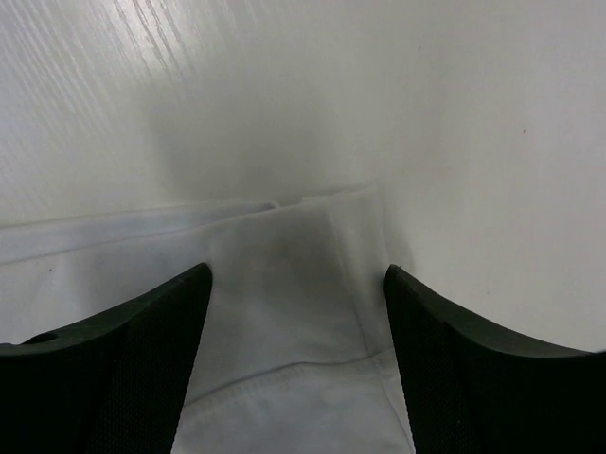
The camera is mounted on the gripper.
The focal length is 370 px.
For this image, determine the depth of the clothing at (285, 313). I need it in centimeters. 16 cm.
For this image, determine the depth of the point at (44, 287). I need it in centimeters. 14 cm.
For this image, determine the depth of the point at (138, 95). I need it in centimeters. 13 cm.
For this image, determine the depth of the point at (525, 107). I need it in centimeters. 17 cm.
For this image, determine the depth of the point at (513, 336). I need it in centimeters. 8 cm.
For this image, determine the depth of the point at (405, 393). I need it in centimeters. 12 cm.
